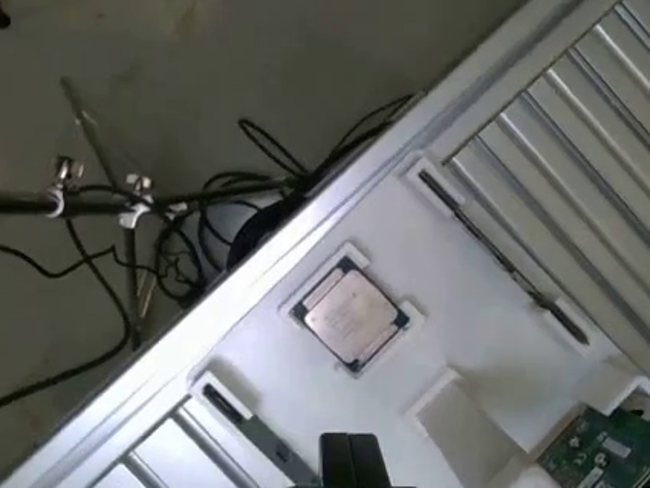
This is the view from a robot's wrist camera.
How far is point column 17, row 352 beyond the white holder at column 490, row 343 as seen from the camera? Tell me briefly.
Something like 32.2 in.
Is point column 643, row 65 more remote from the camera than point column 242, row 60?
Nope
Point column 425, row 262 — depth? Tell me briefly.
Around 13.9 in.
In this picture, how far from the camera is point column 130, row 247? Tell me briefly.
Looks like 33.5 in.
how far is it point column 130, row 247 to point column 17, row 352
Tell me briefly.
Just about 20.1 in.
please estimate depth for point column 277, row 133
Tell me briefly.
46.7 in or so.
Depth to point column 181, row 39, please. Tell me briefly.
Somewhere near 46.3 in.
